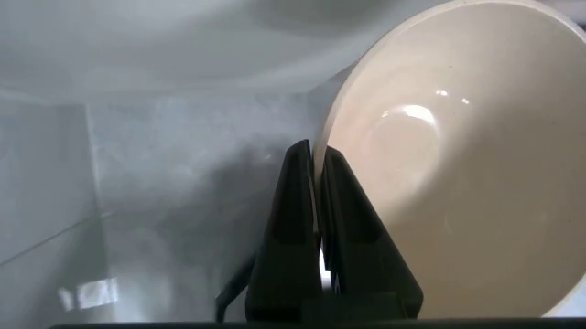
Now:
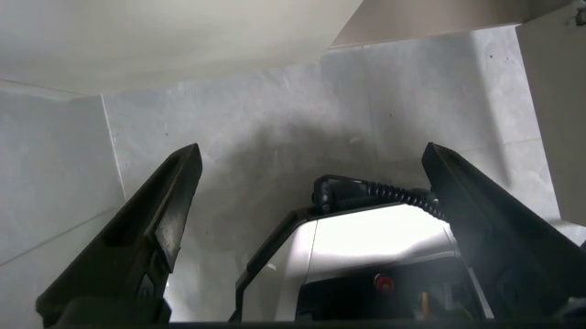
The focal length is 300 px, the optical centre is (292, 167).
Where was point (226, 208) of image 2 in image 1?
[205, 224]
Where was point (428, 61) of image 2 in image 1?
hidden
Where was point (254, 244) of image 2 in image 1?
[229, 260]
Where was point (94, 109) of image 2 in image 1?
[78, 116]
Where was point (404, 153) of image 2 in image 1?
hidden
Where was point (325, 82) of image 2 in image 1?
[310, 110]
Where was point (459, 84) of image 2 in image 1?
hidden
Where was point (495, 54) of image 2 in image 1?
hidden
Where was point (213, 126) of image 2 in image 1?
[199, 143]
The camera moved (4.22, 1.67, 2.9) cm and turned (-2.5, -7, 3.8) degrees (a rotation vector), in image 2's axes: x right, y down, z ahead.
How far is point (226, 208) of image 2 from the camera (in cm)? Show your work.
In image 1: (205, 224)
Lens distortion: small
Corrected for the turn = (205, 224) rotated by (2.5, 7, -3.8) degrees = (247, 213)
Parallax in x = 247 - 226 = 21 px
Pixels from centre = 247 - 292 = -45 px
Depth = (focal length * move right - pixels from centre * move ahead) / parallax = (300 * 4.22 - (-45) * 2.9) / 21 = (1266 - (-130.5)) / 21 = 1396.5 / 21 = 66.5 cm
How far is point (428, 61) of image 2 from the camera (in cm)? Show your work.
In image 1: hidden, so can't triangulate
Depth ≈ 63.5 cm
